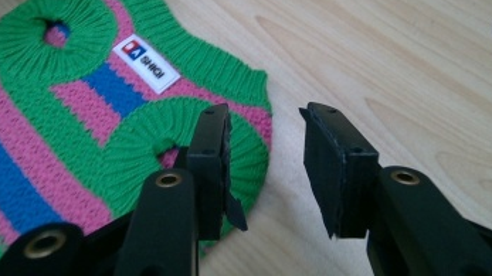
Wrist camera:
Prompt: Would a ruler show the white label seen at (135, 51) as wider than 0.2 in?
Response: Yes.

